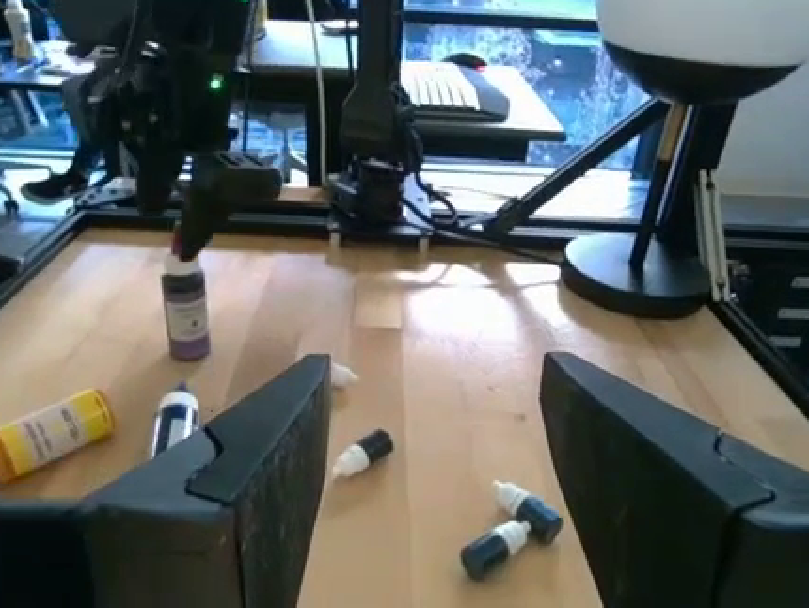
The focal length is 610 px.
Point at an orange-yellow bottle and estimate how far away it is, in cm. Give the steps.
Pixel: (68, 426)
Endpoints: (1, 428), (21, 475)
Apparent span = sqrt((21 - 1)^2 + (475 - 428)^2) = 51 px
Real span: about 3.3 cm
Distance from the camera = focal length * real span / apparent span = 610 * 3.3 / 51 = 39.5 cm
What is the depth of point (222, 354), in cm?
53.8
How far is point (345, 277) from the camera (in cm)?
68.0
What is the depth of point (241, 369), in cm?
52.0
